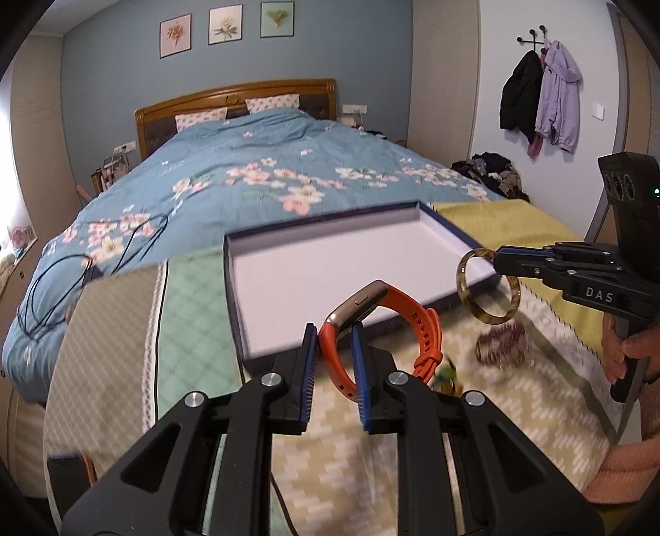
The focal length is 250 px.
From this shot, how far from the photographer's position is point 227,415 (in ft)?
0.20

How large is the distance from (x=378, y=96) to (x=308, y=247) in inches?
98.70

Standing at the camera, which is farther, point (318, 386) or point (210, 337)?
point (210, 337)

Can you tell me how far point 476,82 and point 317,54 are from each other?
55.06 inches

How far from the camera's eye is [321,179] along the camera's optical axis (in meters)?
0.81

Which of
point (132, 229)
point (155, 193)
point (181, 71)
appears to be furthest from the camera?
point (181, 71)

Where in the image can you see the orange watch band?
[417,326]

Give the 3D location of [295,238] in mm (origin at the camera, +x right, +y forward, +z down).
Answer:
(-50, 338, -36)

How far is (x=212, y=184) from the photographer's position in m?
0.63

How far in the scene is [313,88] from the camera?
1848mm

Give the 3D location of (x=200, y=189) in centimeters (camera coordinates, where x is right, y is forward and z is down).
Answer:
(-37.3, 62.3, -21.3)

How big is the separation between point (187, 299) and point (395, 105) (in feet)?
9.02

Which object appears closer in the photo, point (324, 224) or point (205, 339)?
point (205, 339)

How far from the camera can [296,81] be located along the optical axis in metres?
1.77

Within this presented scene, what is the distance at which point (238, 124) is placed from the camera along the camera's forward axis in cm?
158.7

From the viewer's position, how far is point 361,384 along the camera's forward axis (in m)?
0.07

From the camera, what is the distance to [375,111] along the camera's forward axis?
221.9 centimetres

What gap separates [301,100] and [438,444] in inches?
91.81
